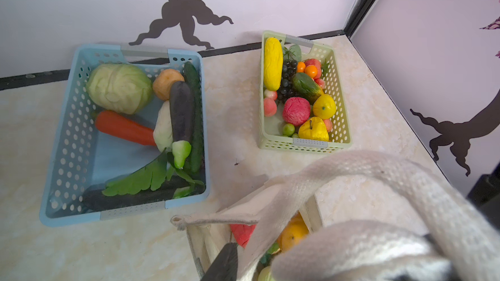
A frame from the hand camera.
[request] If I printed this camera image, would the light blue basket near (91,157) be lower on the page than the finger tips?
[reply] No.
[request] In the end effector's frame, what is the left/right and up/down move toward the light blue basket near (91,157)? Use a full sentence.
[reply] To center the light blue basket near (91,157) on the tool axis, the gripper moves 32.7 cm to the left and 8.4 cm down.
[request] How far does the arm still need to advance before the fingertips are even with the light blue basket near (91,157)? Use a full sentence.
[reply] For the fingertips to be even with the light blue basket, the arm must advance 23.8 cm.
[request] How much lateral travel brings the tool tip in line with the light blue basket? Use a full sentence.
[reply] The lateral shift required before the jaws line up with the light blue basket is 32.7 cm to the left.
